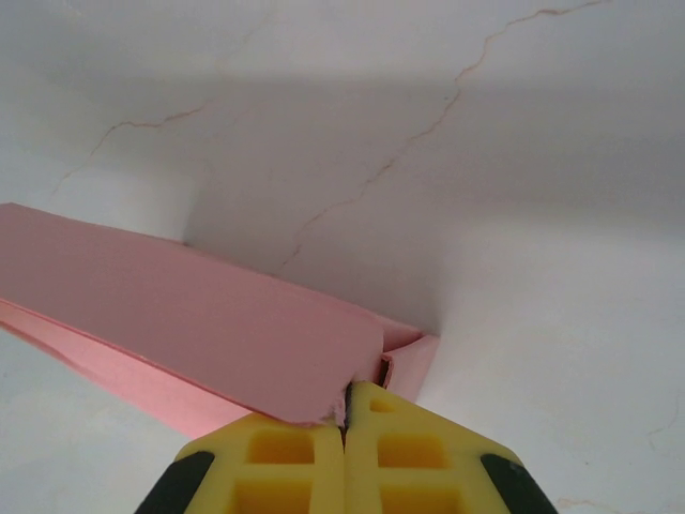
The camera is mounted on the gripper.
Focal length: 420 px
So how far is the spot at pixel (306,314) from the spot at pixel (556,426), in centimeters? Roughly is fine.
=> Approx. 13 cm
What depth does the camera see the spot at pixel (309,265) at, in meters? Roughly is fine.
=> Approx. 0.22 m
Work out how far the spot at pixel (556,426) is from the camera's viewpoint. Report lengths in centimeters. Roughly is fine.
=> Approx. 17 cm
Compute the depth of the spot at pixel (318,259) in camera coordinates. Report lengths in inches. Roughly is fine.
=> Approx. 9 in
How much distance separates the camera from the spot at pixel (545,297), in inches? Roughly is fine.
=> Approx. 7 in
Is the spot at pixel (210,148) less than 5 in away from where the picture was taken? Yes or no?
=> No
